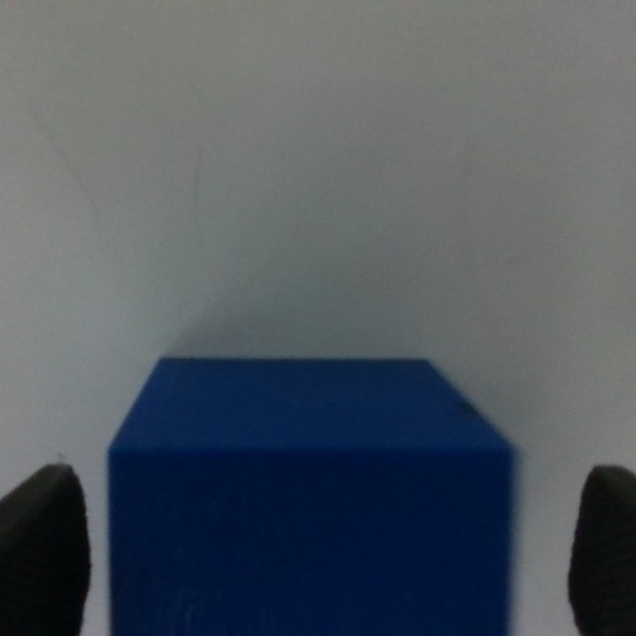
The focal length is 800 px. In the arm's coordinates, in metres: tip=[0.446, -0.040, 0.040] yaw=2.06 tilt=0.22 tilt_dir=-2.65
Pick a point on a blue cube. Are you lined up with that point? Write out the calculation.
Blue cube: pixel (313, 504)
Going straight down, the gripper lands at: (331, 529)
Gap right in the picture ≈ -0.004 m
Gap up in the picture ≈ 0.012 m
Picture right, in the arm's axes = (cos(yaw), sin(yaw)) = (cos(2.06), sin(2.06)) = (-0.470, 0.883)
Picture up, in the arm's axes = (-sin(yaw), cos(yaw)) = (-0.883, -0.470)
Move = gap right * picture right + gap up * picture up = -0.004 * (-0.470, 0.883) + 0.012 * (-0.883, -0.470) = (-0.009, -0.009) m
New position = tip + move = (0.446, -0.040) + (-0.009, -0.009) = (0.437, -0.049) m
Length of the move = sqrt((-0.009)^2 + (-0.009)^2) = 0.013 m
Lined up (within 0.02 m)? 0.013 < 0.02, so yes
